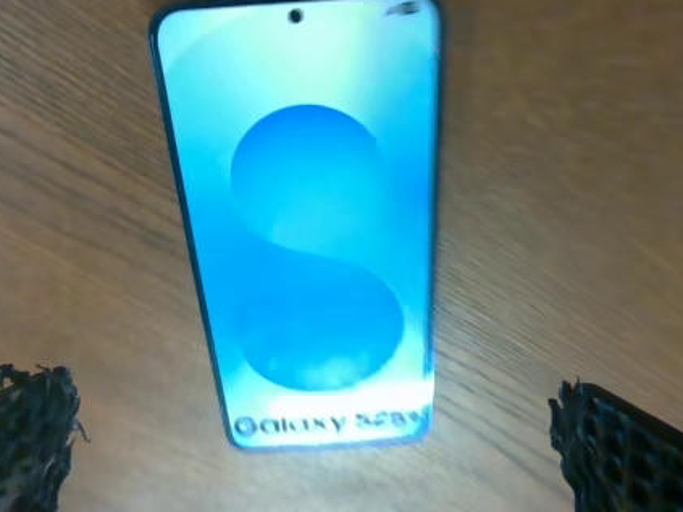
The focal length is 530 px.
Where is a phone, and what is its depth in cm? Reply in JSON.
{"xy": [297, 76], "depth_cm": 14.1}
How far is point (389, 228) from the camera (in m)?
0.161
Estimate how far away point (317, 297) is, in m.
0.170
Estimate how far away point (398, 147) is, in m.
0.150
